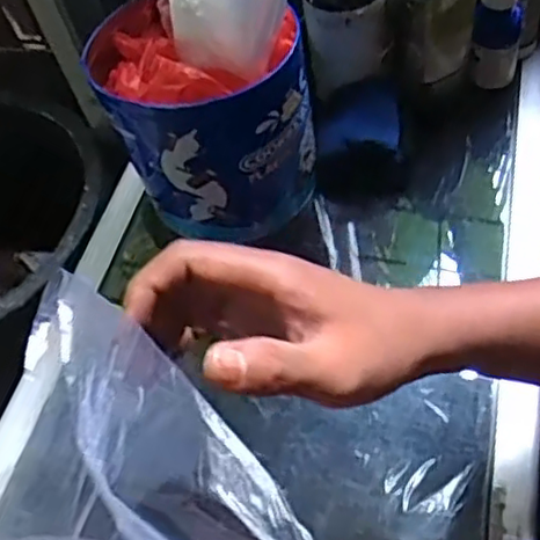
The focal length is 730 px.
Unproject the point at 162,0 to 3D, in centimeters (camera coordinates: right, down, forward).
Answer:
(-7.8, -19.6, 52.3)

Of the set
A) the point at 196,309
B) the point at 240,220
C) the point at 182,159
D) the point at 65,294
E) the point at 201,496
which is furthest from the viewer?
the point at 240,220

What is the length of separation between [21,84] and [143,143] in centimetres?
60.8

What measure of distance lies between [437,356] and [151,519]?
0.484 ft

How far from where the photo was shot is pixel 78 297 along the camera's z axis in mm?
263

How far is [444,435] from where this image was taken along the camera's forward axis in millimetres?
633

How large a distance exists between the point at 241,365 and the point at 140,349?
4.0 centimetres

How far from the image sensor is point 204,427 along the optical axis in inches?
12.94

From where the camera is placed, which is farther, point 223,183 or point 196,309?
point 223,183

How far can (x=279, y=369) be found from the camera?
1.001 feet

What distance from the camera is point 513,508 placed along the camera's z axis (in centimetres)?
47.3

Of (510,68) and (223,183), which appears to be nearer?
(223,183)

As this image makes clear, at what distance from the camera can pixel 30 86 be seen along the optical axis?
1047 mm

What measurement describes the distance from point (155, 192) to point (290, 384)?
12.92 inches

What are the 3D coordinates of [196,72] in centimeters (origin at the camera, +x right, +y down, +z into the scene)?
(-5.0, -13.5, 49.6)

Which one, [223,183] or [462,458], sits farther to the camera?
[462,458]

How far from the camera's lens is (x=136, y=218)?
0.634 meters

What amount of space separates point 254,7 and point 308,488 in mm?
372

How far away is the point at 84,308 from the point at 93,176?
2.223 ft

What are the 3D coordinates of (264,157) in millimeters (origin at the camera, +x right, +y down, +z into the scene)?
(-4, -85, 544)

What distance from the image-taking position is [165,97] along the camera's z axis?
0.494m

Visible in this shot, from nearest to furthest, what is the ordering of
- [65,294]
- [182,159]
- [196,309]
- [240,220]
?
1. [65,294]
2. [196,309]
3. [182,159]
4. [240,220]

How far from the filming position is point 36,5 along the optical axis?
0.794 m
